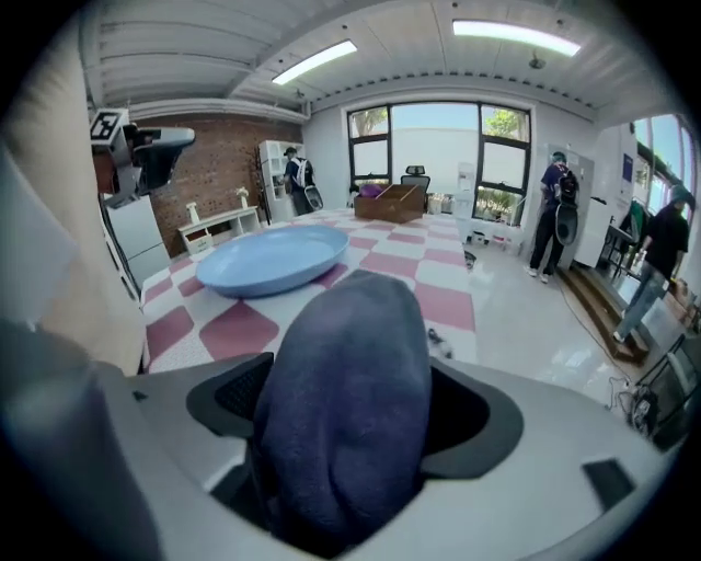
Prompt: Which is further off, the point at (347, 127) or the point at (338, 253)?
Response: point at (347, 127)

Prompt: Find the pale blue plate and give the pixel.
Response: (273, 259)

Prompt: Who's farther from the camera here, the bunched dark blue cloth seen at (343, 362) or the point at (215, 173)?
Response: point at (215, 173)

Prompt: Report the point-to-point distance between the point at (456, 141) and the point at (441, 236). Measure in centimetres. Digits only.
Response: 340

